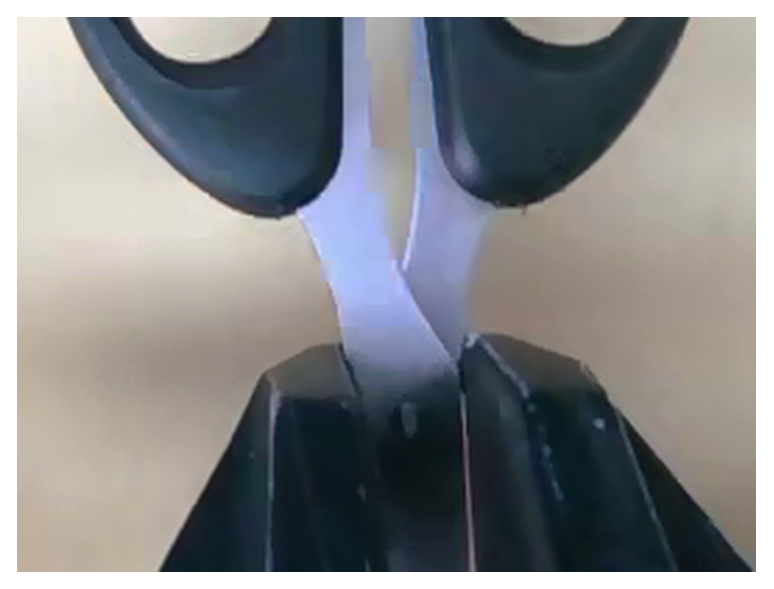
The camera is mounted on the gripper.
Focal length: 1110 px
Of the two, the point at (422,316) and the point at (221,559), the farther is the point at (422,316).
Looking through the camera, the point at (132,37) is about 4 inches away.
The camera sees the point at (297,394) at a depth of 3 inches.
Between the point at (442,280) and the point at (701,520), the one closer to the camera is the point at (701,520).
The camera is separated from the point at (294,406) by 3 inches.
